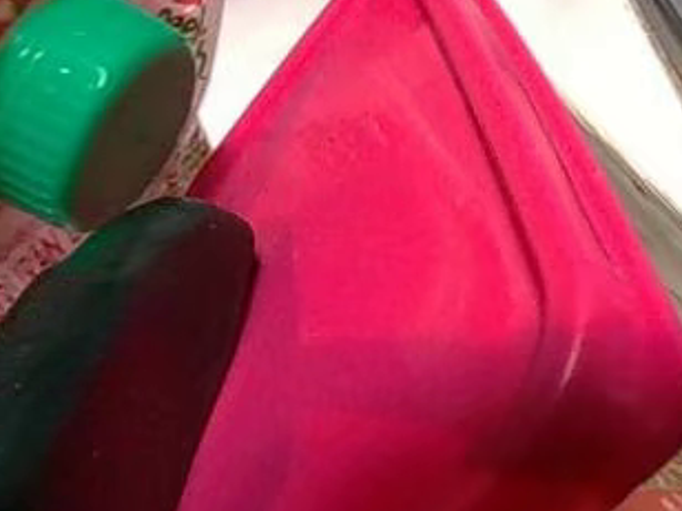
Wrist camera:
- how far away is the pink-lidded container at 421,310 from the camera in this shot
Answer in cm. Digits only.
= 8.8
- how far away is point 428,116 from the camera in this shot
Answer in cm. Digits only.
= 10.5
- how far away is point 636,14 from the camera in this shot
Answer in cm. Digits only.
= 33.9
- how far away is point 627,288 from the camera in this shot
Answer in cm. Digits only.
= 7.3
- how far away is point 253,195 from the camera in this shot
Answer in cm. Digits only.
= 12.4
